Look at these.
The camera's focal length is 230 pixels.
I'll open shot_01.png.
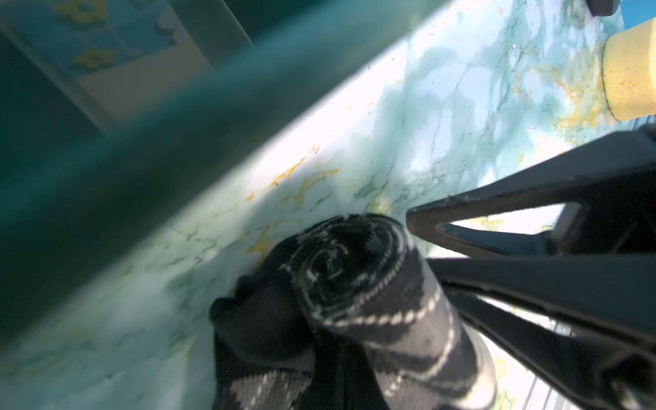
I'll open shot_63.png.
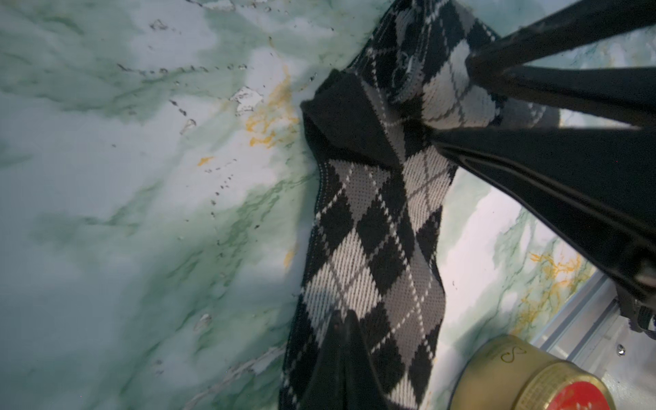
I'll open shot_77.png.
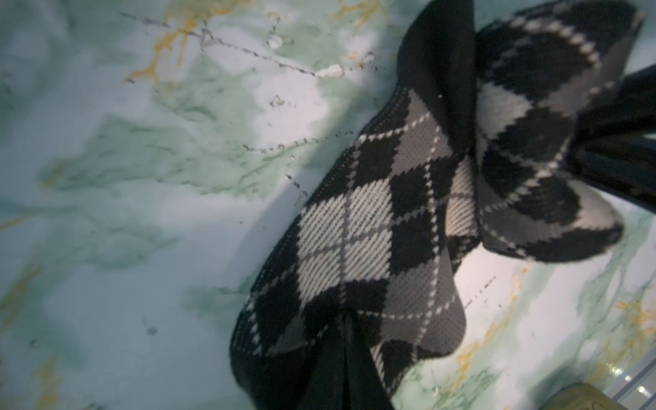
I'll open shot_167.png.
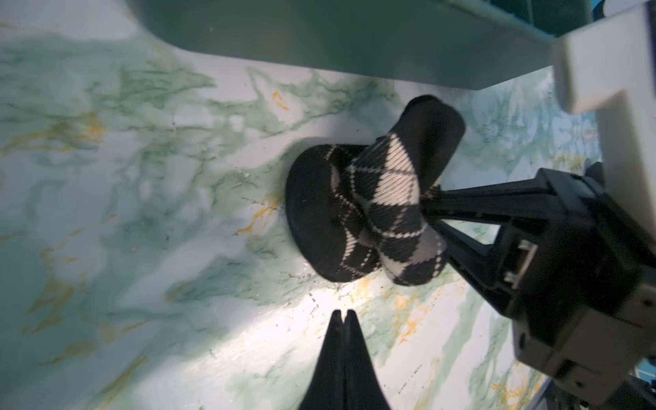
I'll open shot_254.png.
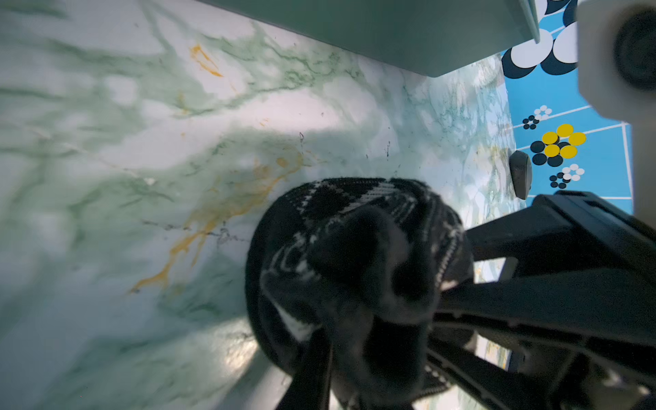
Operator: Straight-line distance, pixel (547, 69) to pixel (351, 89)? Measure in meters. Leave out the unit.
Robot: 0.633
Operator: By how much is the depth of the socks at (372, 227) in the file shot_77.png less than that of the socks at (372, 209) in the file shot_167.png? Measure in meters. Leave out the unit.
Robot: 0.038
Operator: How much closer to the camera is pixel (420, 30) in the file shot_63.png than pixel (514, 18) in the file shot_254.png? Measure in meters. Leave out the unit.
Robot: 0.041
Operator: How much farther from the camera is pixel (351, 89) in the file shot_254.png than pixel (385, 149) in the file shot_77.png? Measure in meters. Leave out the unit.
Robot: 0.061
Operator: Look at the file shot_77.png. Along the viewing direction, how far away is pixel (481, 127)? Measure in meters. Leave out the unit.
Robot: 0.084
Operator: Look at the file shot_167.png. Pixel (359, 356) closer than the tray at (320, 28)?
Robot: yes
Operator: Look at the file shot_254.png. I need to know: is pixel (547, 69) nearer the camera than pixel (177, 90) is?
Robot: no
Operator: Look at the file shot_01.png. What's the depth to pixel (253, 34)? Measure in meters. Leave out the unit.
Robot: 0.094
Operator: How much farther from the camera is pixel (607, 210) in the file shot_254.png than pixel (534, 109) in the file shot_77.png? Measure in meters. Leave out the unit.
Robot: 0.027
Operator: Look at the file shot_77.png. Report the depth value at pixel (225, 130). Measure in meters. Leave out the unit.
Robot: 0.081
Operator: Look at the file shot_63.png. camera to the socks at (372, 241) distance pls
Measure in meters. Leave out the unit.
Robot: 0.105
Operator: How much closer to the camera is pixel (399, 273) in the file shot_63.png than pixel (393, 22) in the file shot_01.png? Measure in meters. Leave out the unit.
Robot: 0.021
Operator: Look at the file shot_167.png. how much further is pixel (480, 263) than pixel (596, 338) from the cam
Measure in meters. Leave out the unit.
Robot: 0.055
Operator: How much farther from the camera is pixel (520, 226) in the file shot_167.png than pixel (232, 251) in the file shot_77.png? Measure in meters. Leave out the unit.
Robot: 0.027
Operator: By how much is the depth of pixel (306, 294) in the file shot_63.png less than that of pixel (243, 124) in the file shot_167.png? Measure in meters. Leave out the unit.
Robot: 0.030
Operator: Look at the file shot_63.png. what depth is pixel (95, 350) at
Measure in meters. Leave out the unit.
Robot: 0.078
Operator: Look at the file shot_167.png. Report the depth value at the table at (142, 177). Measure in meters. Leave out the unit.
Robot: 0.104
